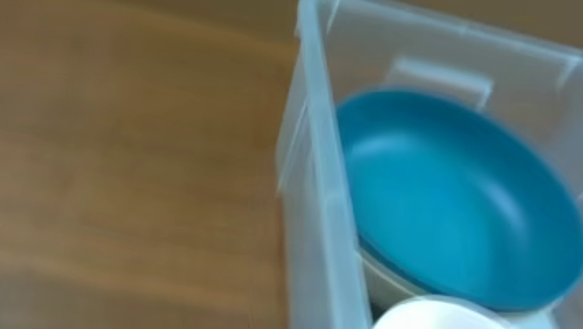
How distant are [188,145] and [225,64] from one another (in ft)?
0.459

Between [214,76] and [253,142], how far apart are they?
0.099m

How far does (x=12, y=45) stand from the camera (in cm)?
48.0

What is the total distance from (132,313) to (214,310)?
5.3 cm

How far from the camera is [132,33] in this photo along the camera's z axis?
0.551 meters

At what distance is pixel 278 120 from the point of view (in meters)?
0.515

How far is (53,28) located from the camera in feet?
1.700

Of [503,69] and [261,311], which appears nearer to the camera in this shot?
[261,311]

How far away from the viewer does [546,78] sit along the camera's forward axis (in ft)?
1.548

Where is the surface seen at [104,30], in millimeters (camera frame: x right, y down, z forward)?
(-192, -137, 542)

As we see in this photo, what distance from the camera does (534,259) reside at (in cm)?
40.1

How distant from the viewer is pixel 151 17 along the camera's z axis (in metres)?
0.585

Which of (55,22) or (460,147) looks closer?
(460,147)

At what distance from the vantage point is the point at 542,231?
414 mm

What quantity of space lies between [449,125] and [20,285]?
347 millimetres

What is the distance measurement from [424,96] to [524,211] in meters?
0.120

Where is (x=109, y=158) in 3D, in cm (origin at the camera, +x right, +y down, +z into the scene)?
(-14.4, -0.5, 41.1)

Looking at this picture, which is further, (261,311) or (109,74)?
(109,74)

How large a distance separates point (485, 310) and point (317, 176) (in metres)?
0.139

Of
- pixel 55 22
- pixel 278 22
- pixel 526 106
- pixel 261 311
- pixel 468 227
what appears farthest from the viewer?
pixel 278 22

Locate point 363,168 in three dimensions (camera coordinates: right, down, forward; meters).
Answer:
(0.057, 0.004, 0.434)

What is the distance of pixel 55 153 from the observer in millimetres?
398

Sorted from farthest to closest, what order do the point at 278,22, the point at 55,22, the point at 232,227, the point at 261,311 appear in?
the point at 278,22
the point at 55,22
the point at 232,227
the point at 261,311
